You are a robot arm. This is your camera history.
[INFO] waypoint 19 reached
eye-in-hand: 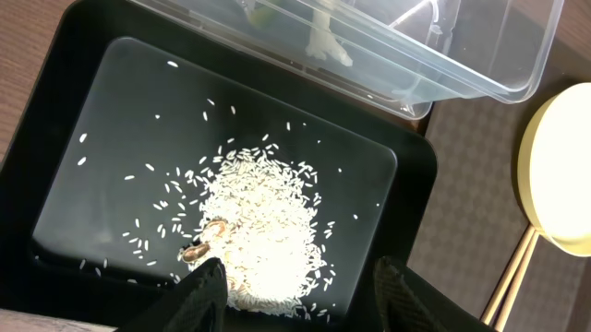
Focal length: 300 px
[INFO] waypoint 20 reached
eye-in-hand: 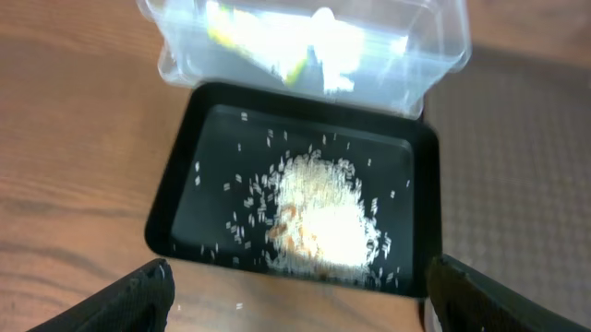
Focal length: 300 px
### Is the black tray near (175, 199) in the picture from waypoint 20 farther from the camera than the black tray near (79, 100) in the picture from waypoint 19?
yes

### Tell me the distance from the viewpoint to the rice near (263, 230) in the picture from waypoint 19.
237 millimetres

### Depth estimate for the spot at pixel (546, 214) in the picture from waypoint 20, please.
346 millimetres

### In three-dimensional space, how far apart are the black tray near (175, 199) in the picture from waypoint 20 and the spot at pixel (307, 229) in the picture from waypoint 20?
137 millimetres

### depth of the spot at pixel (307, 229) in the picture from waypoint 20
305 millimetres

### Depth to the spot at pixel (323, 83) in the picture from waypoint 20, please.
340 millimetres

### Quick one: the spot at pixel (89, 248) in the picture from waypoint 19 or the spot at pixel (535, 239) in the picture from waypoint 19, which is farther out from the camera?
the spot at pixel (535, 239) in the picture from waypoint 19

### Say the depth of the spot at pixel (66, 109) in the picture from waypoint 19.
190 millimetres

